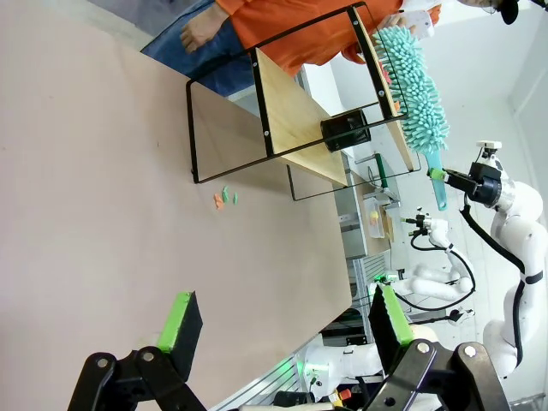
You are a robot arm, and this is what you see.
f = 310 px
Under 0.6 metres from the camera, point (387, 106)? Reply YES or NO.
YES
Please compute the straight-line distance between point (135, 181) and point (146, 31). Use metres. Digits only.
1.840
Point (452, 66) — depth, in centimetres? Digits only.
201.9
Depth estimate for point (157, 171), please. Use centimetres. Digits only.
44.9
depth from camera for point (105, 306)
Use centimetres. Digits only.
31.7
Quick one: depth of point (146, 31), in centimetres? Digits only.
163.9
